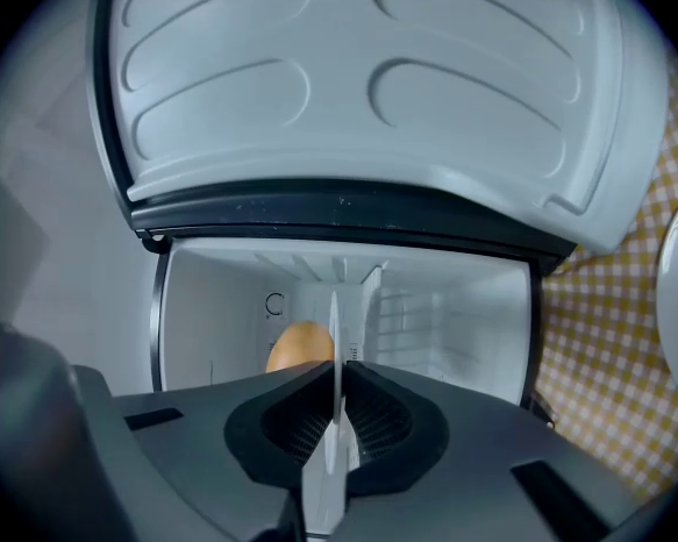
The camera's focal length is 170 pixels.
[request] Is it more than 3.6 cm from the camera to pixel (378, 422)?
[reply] yes
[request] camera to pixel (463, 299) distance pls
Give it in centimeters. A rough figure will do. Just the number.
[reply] 27
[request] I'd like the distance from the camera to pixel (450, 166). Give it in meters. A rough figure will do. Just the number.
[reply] 0.08
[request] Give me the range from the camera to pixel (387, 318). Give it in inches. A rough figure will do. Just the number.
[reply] 14
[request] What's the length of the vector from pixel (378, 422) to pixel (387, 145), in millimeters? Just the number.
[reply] 145
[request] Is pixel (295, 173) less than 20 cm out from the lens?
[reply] yes
